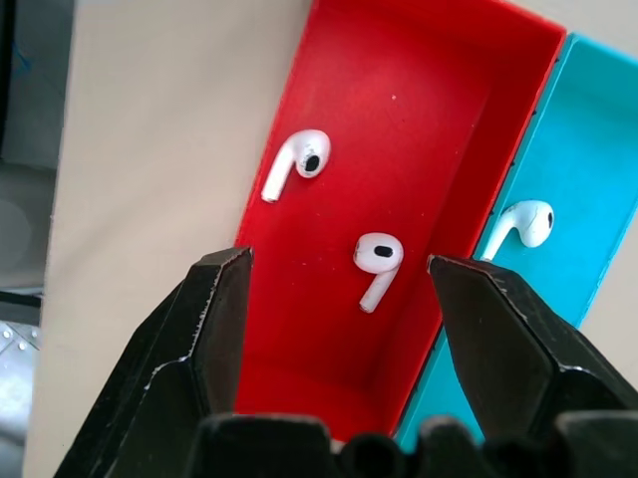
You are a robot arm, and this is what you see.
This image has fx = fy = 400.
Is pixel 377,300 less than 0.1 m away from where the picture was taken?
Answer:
no
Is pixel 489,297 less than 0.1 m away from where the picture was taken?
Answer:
yes
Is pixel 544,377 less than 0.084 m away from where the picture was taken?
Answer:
yes
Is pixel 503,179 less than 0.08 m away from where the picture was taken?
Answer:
no
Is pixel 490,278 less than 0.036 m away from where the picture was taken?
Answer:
no
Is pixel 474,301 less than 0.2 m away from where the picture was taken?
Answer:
yes
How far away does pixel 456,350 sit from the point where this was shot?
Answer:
0.088 m
